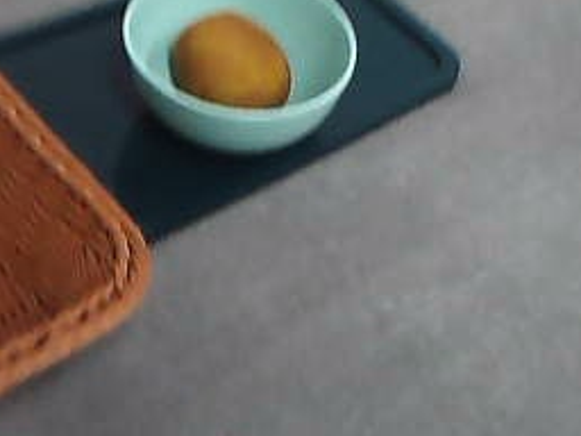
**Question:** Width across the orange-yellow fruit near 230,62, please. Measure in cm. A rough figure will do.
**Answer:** Roughly 6 cm.

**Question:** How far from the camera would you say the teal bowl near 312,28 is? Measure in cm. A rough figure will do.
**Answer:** About 57 cm.

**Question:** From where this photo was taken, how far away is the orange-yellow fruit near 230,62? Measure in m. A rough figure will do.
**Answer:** The camera is 0.53 m from the orange-yellow fruit near 230,62.

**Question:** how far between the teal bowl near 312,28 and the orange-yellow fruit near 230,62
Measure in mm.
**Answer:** Looks like 62 mm.

